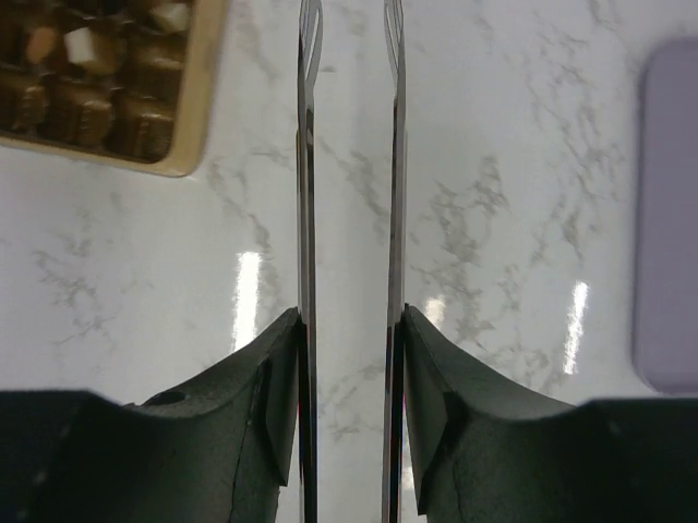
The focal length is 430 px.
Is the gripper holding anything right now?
No, there's nothing visible between its two fingers.
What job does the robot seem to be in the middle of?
Unclear, perhaps sorting small pieces into a tray.
Taking depth into account, what's the distance between the surface at (260, 303) and the golden-brown box @ (187, 121)? Answer in a sentence.
Taking depth into account, the surface at (260, 303) and the golden-brown box @ (187, 121) are 14.8 centimeters apart.
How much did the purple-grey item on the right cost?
I can't tell its price from this photo.
